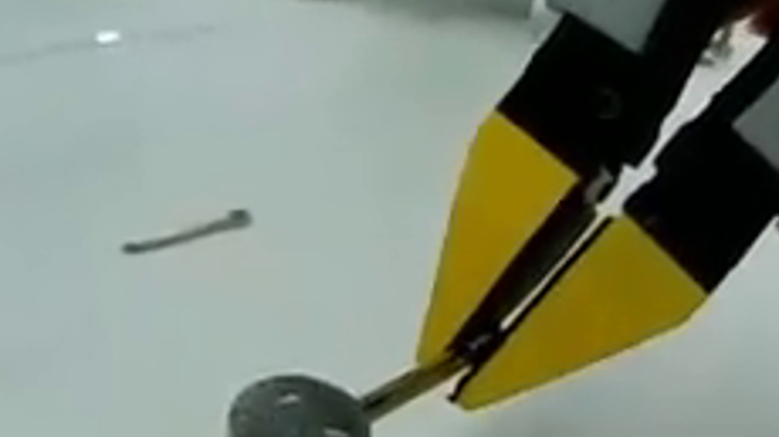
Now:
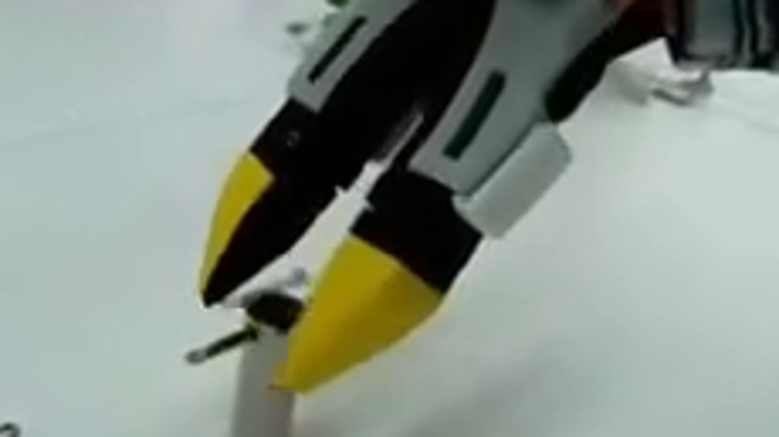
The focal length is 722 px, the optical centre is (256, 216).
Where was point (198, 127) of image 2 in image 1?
[148, 53]
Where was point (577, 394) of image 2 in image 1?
[602, 382]
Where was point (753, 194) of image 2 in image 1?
out of view
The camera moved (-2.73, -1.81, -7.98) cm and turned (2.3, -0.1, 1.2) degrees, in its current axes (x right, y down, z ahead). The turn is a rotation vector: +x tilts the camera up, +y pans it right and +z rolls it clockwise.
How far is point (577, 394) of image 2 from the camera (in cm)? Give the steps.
Same point in image 1: (602, 382)
Lens distortion: too large to triangulate
Depth by eye ≈ 28.3 cm
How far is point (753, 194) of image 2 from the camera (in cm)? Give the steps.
Same point in image 1: out of view, so can't triangulate
Depth by eye ≈ 54.3 cm
